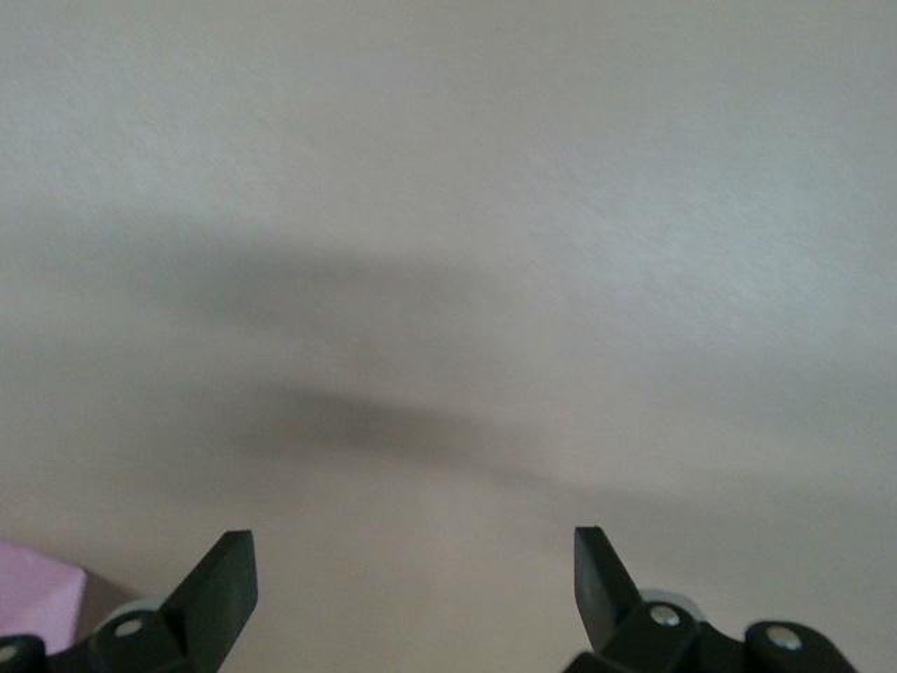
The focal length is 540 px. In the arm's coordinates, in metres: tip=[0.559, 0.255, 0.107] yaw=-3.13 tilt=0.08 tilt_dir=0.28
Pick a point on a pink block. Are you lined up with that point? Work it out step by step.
Pink block: at (42, 589)
Spot straight below the gripper: (445, 427)
Error right in the image ≈ -0.213 m
Error up in the image ≈ -0.087 m
Image right, in the arm's axes = (cos(yaw), sin(yaw)) = (cos(-3.13), sin(-3.13)) = (-1.000, -0.012)
Image up, in the arm's axes = (-sin(yaw), cos(yaw)) = (0.012, -1.000)
Move = error right · image right + error up · image up = -0.213 · (-1.000, -0.012) + (-0.087) · (0.012, -1.000) = (0.212, 0.090) m
Target = tip + move = (0.559, 0.255) + (0.212, 0.090) = (0.771, 0.345) m
Distance to move = √(0.212² + 0.090²) = 0.230 m
Lined up (within 0.02 m)? 0.230 ≥ 0.02, so no
